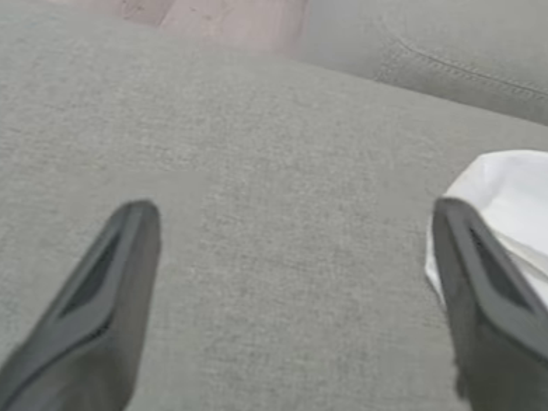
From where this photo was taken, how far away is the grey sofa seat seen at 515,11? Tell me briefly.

Its depth is about 65.1 centimeters.

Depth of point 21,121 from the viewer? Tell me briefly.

I'd say 27.8 centimeters.

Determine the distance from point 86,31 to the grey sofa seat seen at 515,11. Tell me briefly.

Best guess: 44.7 centimeters.

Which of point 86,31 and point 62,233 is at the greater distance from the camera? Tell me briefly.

Point 86,31 sits farther back.

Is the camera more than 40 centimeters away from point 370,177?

No

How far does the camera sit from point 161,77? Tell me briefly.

Around 34.0 centimeters.

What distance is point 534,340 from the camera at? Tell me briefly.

I'd say 7.9 centimeters.

